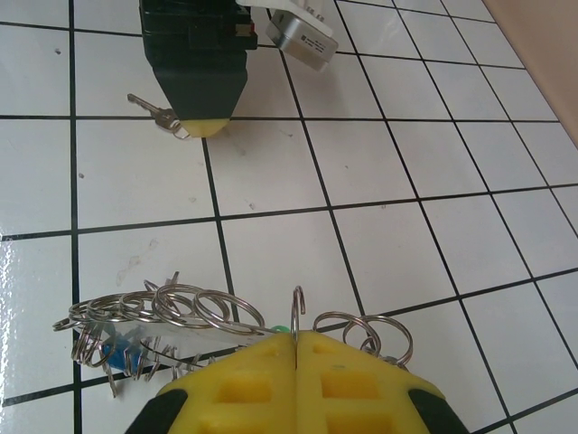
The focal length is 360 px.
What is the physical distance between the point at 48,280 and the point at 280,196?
178 millimetres

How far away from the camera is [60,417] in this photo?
0.657 feet

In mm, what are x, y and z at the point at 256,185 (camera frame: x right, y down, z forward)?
(-27, -30, 305)

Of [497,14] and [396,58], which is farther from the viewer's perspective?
[497,14]

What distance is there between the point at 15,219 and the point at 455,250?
36.0 centimetres

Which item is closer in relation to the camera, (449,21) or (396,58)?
(396,58)

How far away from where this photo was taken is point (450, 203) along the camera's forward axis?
14.37 inches

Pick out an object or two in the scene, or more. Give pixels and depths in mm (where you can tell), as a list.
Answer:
- keyring [167, 306]
- desk [379, 163]: 360 mm

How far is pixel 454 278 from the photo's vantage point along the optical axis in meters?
0.326

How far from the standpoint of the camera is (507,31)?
57.4 cm

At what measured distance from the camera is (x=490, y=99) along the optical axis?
47.0 cm

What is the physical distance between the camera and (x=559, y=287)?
36.0 cm

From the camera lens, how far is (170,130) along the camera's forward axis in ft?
0.989

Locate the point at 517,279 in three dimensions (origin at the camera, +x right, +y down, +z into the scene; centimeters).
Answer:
(22.5, 5.8, 34.8)

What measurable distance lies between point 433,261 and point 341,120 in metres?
0.167

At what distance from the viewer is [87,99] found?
0.957 ft

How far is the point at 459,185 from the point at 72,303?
36.7cm

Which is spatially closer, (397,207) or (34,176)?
(34,176)
